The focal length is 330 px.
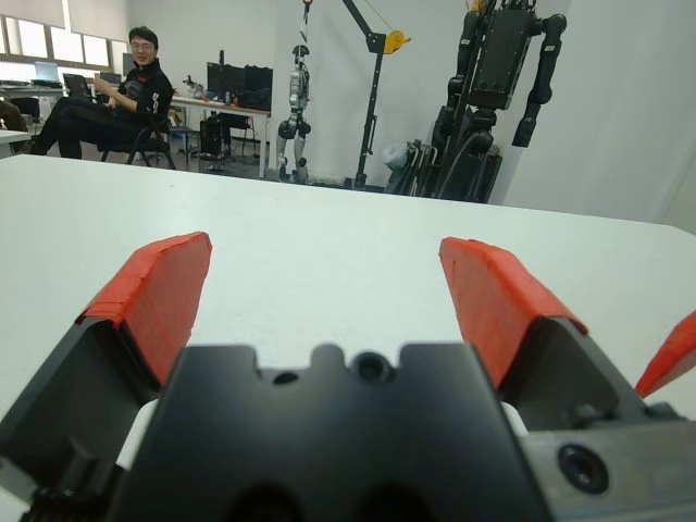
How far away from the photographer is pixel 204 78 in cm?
375.8

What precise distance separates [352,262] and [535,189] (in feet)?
9.330

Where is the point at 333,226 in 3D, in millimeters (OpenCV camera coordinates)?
(9, -68, 475)

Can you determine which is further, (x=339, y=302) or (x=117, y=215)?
(x=117, y=215)

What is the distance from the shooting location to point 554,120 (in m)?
2.404

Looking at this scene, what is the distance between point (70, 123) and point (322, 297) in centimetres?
259.3

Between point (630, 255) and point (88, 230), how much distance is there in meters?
0.787

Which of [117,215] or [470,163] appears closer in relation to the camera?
[117,215]

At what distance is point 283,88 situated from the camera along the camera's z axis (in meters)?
3.017

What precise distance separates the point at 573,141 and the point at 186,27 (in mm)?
3976

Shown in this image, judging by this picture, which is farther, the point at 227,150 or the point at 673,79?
the point at 227,150

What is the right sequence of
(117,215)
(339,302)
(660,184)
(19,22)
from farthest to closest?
(19,22)
(660,184)
(117,215)
(339,302)

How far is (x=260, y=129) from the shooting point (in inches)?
147.16

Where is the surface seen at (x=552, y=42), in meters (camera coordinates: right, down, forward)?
(1.258, -1.286, 1.788)

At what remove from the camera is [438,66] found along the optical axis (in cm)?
279.0

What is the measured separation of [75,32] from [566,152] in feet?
18.305

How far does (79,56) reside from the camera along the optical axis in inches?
159.66

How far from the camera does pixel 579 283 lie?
40.1 centimetres

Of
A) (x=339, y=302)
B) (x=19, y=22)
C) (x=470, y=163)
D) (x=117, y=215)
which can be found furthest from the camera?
(x=19, y=22)

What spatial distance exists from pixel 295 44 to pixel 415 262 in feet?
10.214

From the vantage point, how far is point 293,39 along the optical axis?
9.095ft

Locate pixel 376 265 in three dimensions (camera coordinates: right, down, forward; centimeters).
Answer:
(5.6, -0.9, 37.3)

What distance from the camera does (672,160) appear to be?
2.357 meters
